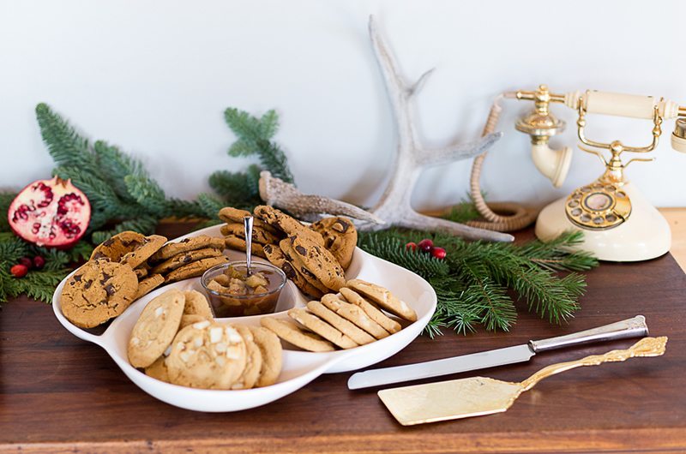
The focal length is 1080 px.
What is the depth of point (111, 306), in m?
0.957
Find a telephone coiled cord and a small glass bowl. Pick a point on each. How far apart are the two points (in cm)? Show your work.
Telephone coiled cord: pixel (484, 208), depth ~ 125.2 cm
Small glass bowl: pixel (243, 300), depth ~ 97.0 cm
Difference in the image plane ~ 26.7 cm
Depth difference = 125.2 - 97.0 = 28.2 cm
Distance = sqrt(difference in the image plane**2 + depth difference**2) = sqrt(26.7**2 + 28.2**2) = 38.8 cm
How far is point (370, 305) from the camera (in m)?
0.941
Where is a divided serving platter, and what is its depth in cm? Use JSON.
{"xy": [291, 359], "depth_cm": 90.4}
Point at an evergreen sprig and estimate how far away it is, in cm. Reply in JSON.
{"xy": [490, 277], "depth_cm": 109.8}
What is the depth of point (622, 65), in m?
1.216
